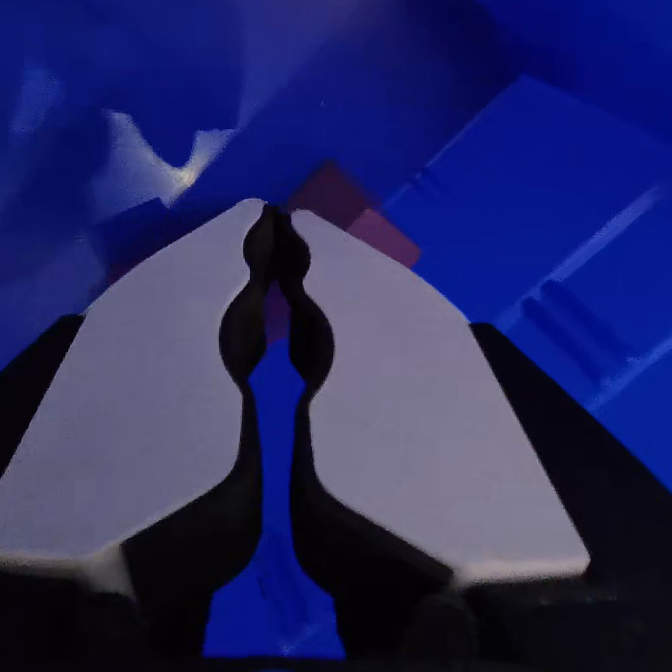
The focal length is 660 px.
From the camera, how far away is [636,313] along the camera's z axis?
0.469 ft

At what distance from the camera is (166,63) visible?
0.132 metres

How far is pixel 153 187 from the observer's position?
0.496 ft

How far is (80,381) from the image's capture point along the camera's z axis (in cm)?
8.4

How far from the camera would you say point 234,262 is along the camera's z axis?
10.6 centimetres

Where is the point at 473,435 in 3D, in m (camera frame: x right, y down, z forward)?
(0.016, 0.011, 0.082)

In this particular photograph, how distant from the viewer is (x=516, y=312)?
0.157 meters

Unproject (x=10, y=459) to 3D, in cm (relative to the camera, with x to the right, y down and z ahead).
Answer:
(-3.7, 1.3, 7.4)

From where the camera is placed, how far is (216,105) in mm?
143

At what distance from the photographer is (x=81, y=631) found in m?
0.061

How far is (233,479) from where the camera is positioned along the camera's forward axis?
74 millimetres

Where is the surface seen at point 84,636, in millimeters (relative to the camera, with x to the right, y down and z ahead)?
(-23, 26, 60)
